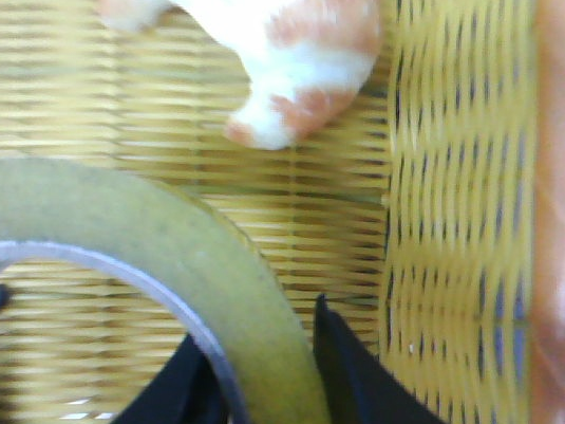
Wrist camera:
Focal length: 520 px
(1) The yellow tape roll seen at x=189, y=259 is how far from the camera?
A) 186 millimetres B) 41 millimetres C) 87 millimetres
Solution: C)
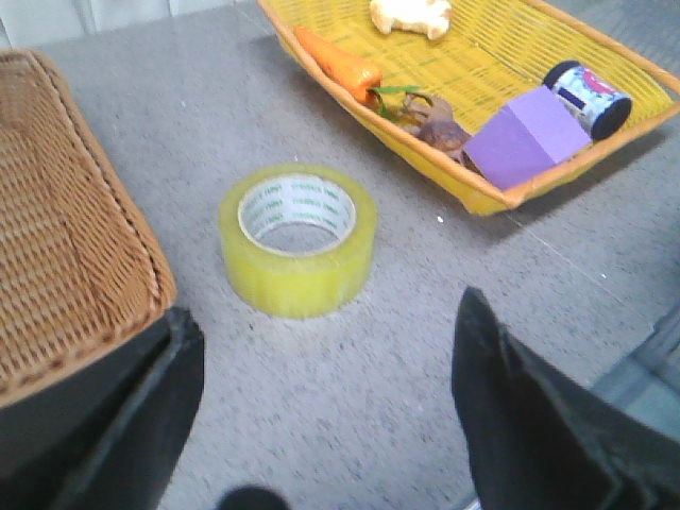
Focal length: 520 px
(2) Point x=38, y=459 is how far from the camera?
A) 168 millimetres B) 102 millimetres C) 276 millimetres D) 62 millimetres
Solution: D)
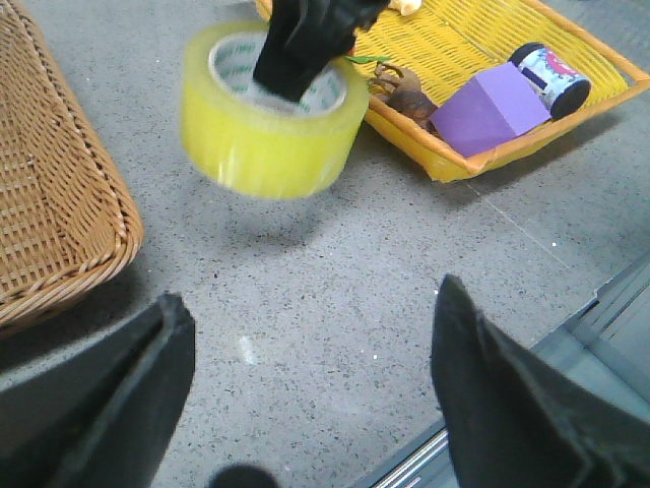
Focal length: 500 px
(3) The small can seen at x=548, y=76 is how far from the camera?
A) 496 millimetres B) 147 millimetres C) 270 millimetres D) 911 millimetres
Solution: A)
